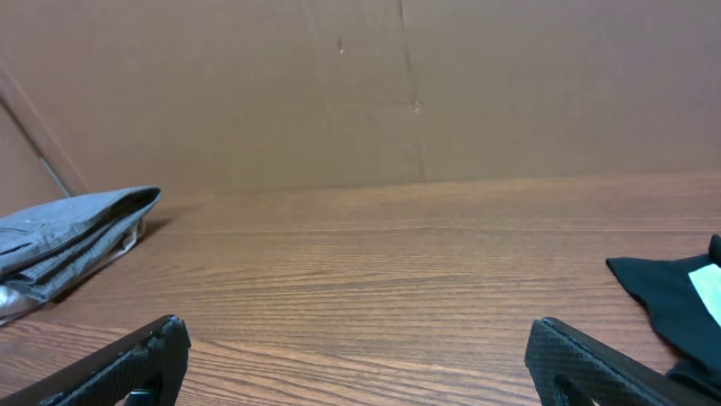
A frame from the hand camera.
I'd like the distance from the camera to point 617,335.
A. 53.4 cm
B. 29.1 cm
B
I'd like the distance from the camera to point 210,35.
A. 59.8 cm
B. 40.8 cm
A
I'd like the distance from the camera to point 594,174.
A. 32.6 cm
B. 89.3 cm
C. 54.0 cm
C
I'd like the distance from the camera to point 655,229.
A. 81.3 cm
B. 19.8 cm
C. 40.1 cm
C
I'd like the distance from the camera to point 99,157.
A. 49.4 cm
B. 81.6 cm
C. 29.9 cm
B
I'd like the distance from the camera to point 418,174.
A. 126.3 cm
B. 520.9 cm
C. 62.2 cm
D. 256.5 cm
C
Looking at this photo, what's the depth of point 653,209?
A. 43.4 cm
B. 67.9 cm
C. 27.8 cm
A
